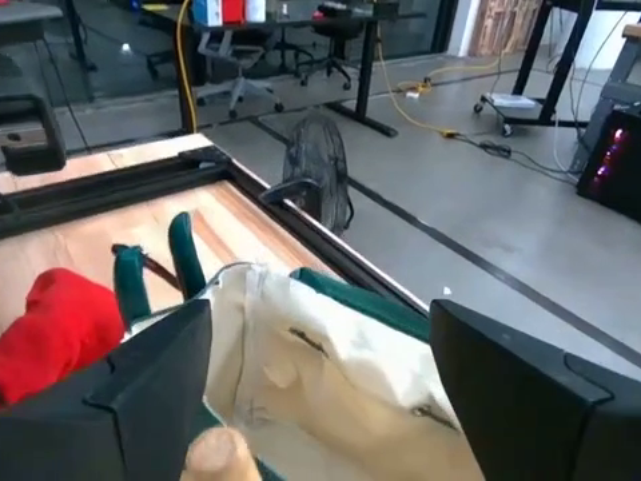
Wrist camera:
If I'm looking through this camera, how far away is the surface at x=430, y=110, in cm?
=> 361 cm
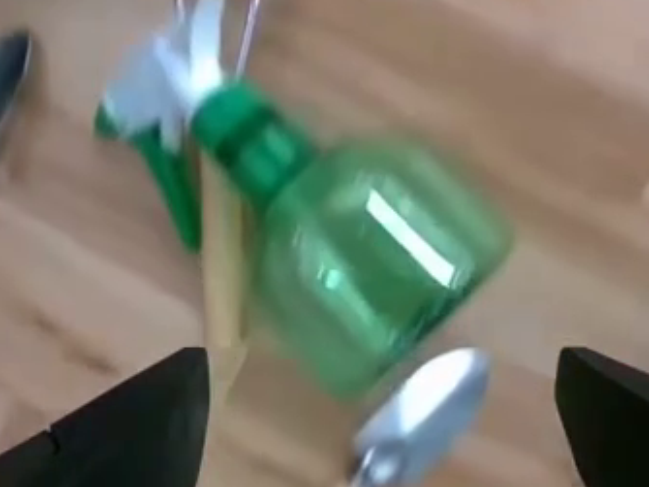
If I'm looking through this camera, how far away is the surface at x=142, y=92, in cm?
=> 26 cm
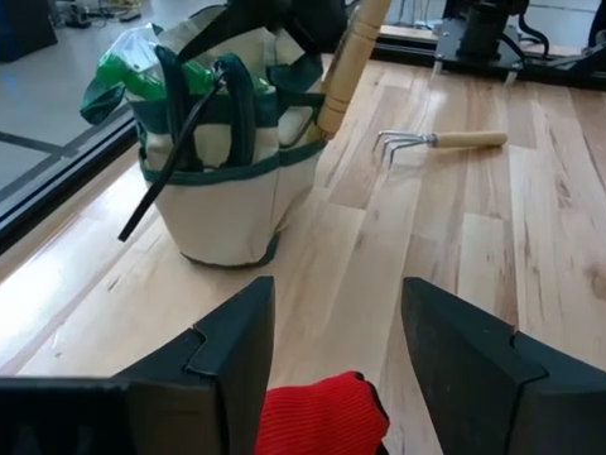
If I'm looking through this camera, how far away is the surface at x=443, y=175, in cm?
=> 43 cm
